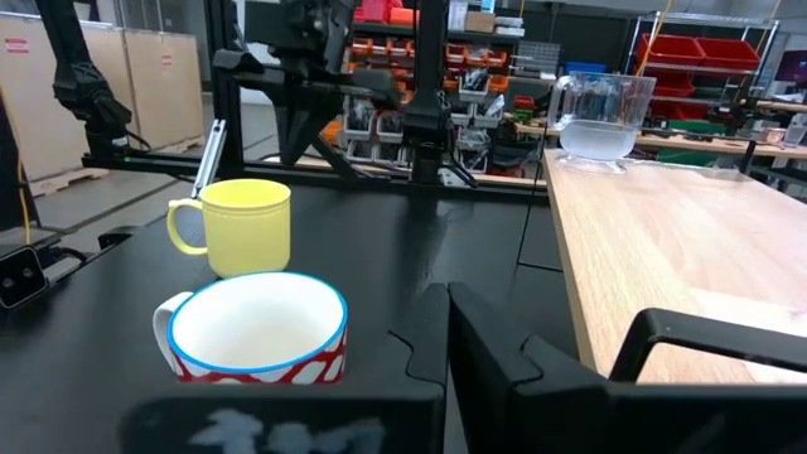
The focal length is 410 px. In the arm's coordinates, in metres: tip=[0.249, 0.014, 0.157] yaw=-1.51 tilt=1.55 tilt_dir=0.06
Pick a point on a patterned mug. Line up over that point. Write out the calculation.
Patterned mug: at (254, 329)
Going straight down, the gripper lands: below the image
Offset right in the image ≈ -0.090 m
Offset up in the image ≈ 0.097 m
Image right, in the arm's axes = (cos(yaw), sin(yaw)) = (cos(-1.51), sin(-1.51)) = (0.061, -0.998)
Image up, in the arm's axes = (-sin(yaw), cos(yaw)) = (0.998, 0.061)
Move = offset right × image right + offset up × image up = -0.090 × (0.061, -0.998) + 0.097 × (0.998, 0.061) = (0.091, 0.096) m
Target = tip + move = (0.249, 0.014) + (0.091, 0.096) = (0.340, 0.110) m
Length of the move = √(0.091² + 0.096²) = 0.132 m
Already lined up (within 0.02 m)? 0.132 ≥ 0.02, so no
